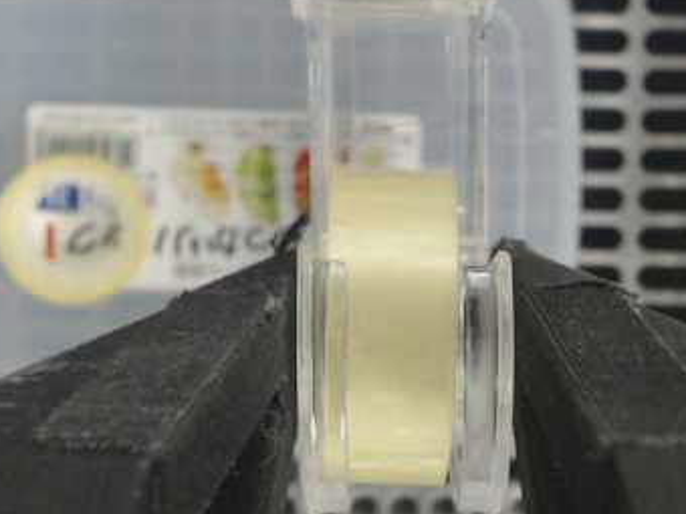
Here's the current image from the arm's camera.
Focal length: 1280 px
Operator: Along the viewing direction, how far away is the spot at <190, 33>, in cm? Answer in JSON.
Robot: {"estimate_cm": 37.8}
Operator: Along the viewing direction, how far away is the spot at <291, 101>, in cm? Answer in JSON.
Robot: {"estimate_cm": 38.0}
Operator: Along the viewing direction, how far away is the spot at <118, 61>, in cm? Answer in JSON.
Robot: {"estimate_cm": 37.8}
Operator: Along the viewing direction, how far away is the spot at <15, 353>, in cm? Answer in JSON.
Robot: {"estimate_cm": 38.2}
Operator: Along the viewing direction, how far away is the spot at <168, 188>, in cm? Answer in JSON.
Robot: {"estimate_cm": 38.0}
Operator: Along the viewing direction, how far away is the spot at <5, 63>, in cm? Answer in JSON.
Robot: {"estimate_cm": 37.7}
